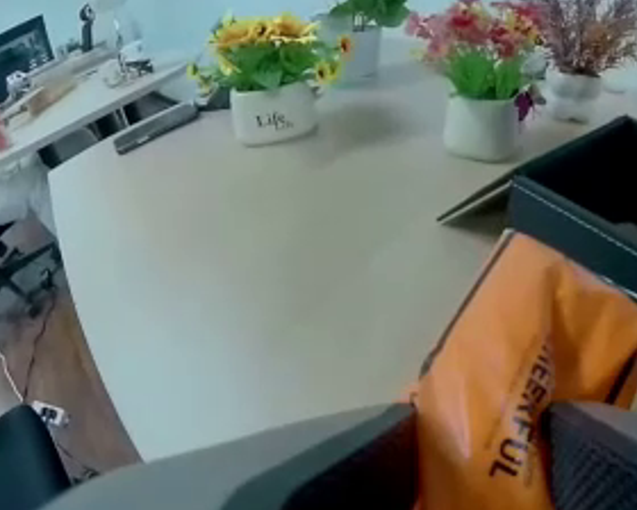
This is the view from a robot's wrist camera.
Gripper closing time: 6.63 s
So how far is point (533, 185) from point (189, 235)? (Unit: cm) Leave out the unit. 35.2
Work out how far point (544, 420) is from point (412, 442). (Unit: cm) Leave out the unit. 4.1
From this vantage point, how far off is the box at pixel (631, 194)? (Unit: cm) Leave out the unit. 25.4
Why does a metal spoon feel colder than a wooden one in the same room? Metal conducts heat away from your hand faster than wood does.
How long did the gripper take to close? 6.63 s
What distance separates point (572, 89) from the box at pixel (631, 194)? (Unit: cm) Leave out the unit. 24.1
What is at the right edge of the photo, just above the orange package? An open black box
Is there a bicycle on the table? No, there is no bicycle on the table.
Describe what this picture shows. A gripper holds an orange package over a pale table with potted flowers and an open black box, with another desk in the background.
